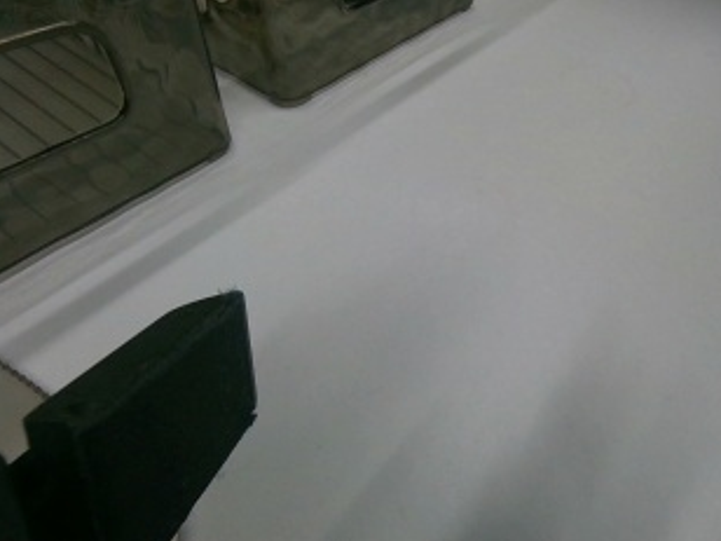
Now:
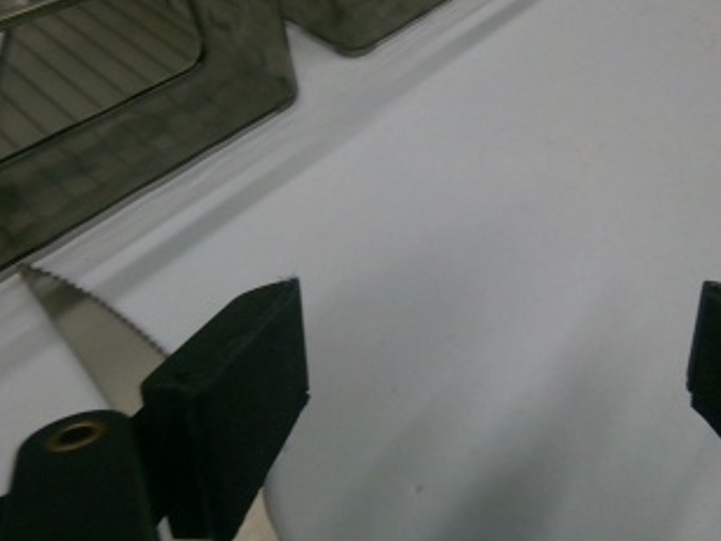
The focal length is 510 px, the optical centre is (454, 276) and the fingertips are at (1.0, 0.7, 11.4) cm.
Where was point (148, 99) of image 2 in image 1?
[70, 149]
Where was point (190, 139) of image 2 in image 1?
[114, 190]
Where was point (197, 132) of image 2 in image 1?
[122, 183]
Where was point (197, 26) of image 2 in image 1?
[122, 78]
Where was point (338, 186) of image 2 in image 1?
[269, 236]
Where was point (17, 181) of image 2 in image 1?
out of view
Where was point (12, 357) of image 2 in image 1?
out of view
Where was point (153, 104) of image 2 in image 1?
[75, 154]
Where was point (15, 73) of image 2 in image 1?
out of view
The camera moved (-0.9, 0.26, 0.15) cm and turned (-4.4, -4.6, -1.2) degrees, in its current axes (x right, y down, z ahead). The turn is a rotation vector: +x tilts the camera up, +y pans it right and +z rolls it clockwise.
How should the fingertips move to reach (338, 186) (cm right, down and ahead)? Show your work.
Same point in image 1: (269, 236)
Lens distortion: small
With the camera's turn undone = (269, 236) rotated by (4.4, 4.6, 1.2) degrees = (314, 194)
Disparity in x = 314 − 338 = -24 px
Pixels from centre = 314 − 454 = -140 px
Depth = (focal length × move right − pixels from centre × move ahead) ÷ disparity = (510 × (-0.9) − (-140) × 0.15) ÷ (-24) = (-459 − (-21)) ÷ (-24) = -438 ÷ (-24) = 18.2 cm
Right of the camera = (x − centre x) × depth ÷ focal length = (338 − 454) × 18.2 ÷ 510 = -4.1 cm
Down from the camera = (y − centre y) × depth ÷ focal length = (186 − 276) × 18.2 ÷ 510 = -3.2 cm
From the fingertips = (right, down, depth) − fingertips = (-4.1, -3.2, 18.2) − (1.0, 0.7, 11.4) = (-5.1, -3.9, 6.8) cm
Between the fingers? no
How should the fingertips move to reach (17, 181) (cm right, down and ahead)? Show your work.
Same point in image 1: out of view, so can't triangulate
Depth by eye ≈ 14.0 cm
Right of the camera = (x − centre x) × depth ÷ focal length = (17 − 454) × 14.0 ÷ 510 = -12.0 cm
Down from the camera = (y − centre y) × depth ÷ focal length = (181 − 276) × 14.0 ÷ 510 = -2.6 cm
From the fingertips = (right, down, depth) − fingertips = (-12.0, -2.6, 14.0) − (1.0, 0.7, 11.4) = (-13.0, -3.3, 2.6) cm
Between the fingers? no
